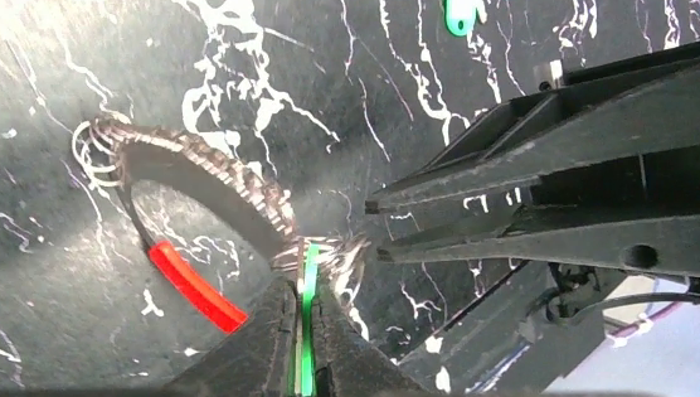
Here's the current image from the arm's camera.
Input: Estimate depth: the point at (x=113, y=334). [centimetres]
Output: 25.1 centimeters.
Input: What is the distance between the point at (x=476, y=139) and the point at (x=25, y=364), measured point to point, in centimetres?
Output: 21.6 centimeters.
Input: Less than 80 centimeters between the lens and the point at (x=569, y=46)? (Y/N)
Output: Y.
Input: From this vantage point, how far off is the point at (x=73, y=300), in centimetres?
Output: 23.9 centimeters.
